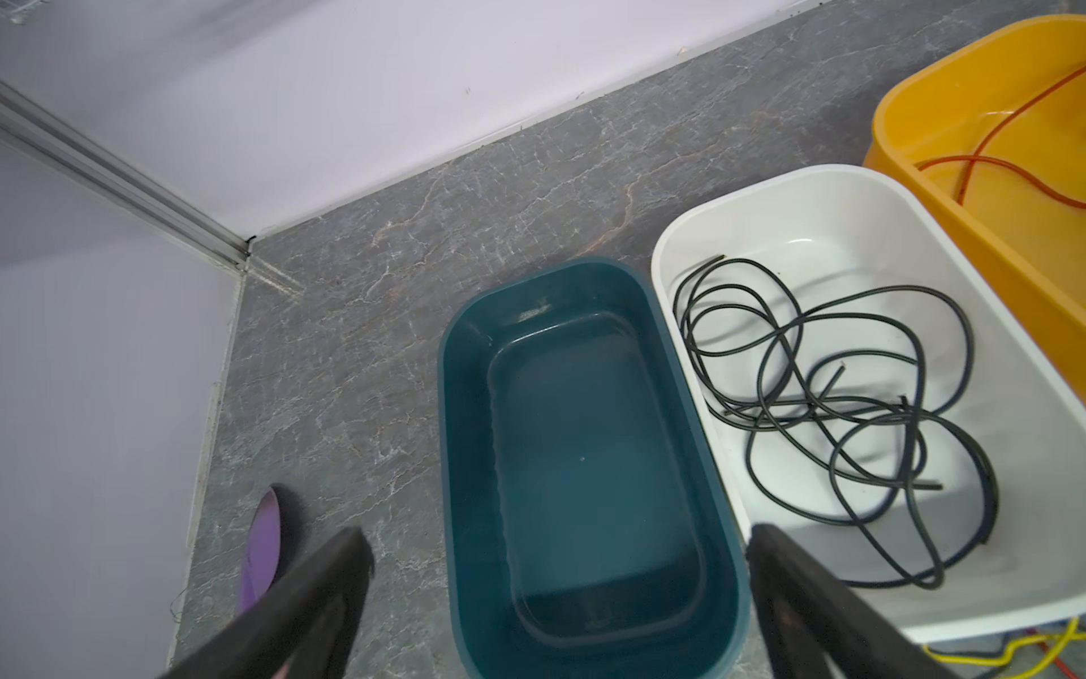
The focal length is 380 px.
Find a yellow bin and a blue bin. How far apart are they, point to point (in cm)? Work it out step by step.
Yellow bin: pixel (929, 119), depth: about 29.6 cm
Blue bin: pixel (597, 574), depth: about 26.3 cm
Offset across the image: about 40.6 cm
Depth offset = 29.6 - 26.3 = 3.3 cm
Total distance = sqrt(offset across the image^2 + depth offset^2) = sqrt(40.6^2 + 3.3^2) = 40.7 cm
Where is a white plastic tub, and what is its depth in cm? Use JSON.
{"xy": [831, 224], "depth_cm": 28.6}
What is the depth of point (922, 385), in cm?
23.3
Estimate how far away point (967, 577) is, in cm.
19.6
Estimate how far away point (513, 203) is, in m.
0.418
